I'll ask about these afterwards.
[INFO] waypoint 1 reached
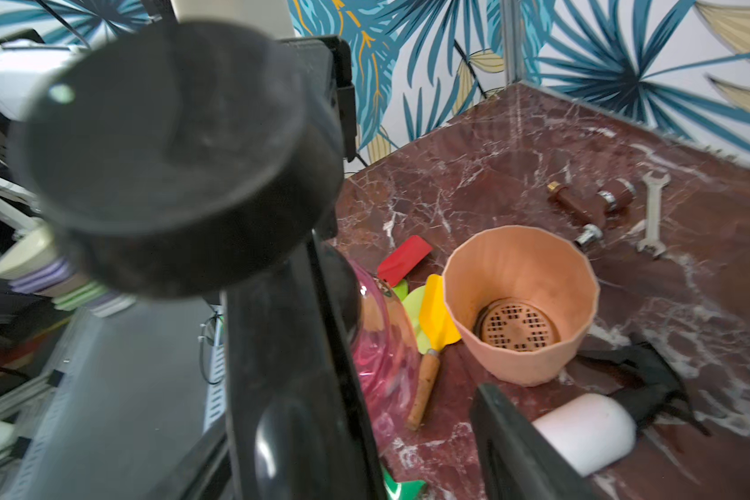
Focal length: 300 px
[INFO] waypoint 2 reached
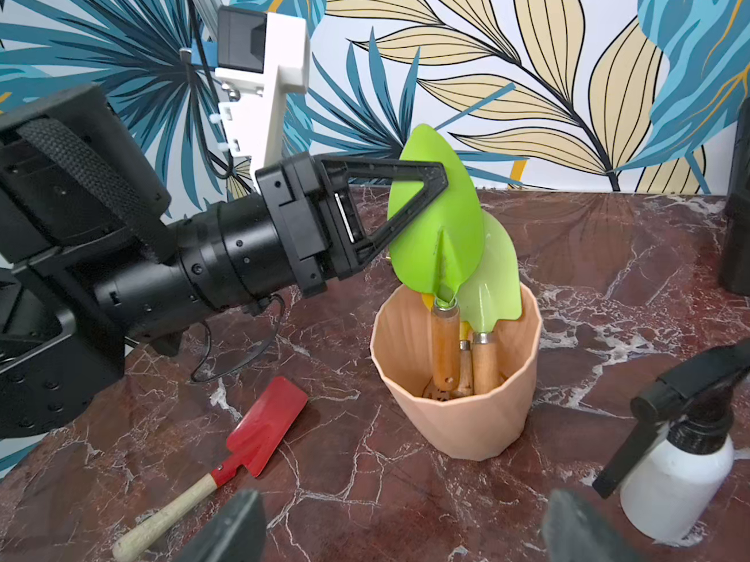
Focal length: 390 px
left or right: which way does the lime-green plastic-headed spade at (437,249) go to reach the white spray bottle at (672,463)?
Right.

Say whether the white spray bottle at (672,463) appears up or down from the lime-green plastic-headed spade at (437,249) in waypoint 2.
Down.

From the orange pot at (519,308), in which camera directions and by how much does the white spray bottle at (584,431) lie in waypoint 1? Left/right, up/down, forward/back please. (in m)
0.001 meters to the right, 0.074 meters down, 0.114 meters back.

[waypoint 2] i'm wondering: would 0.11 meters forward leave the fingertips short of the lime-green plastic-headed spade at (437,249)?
Yes.

